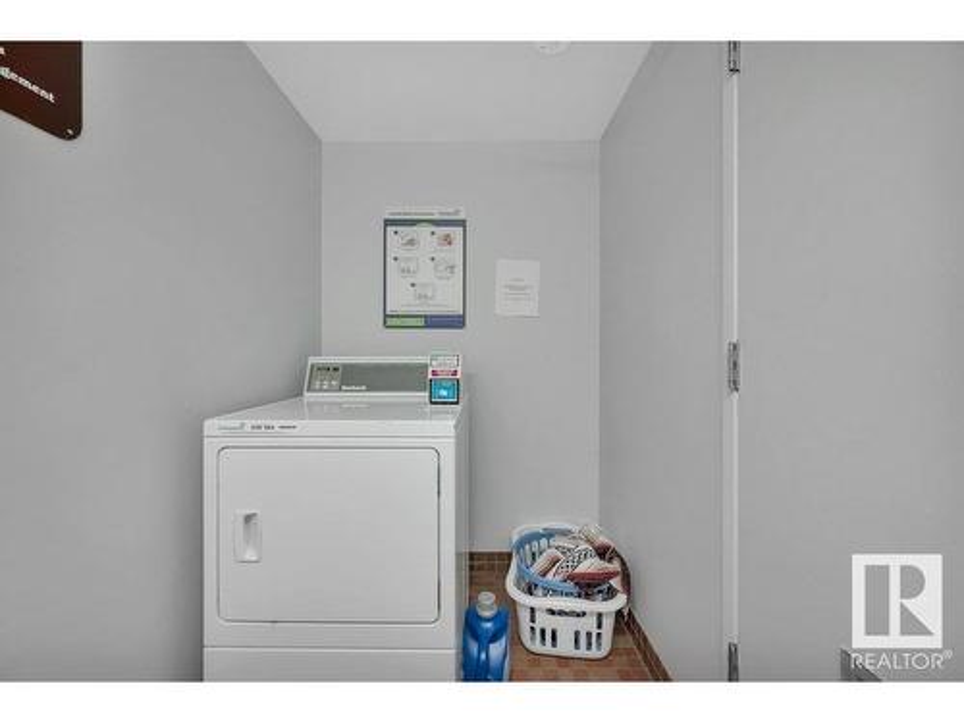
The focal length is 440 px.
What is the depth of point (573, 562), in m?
1.73
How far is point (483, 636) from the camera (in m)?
1.48
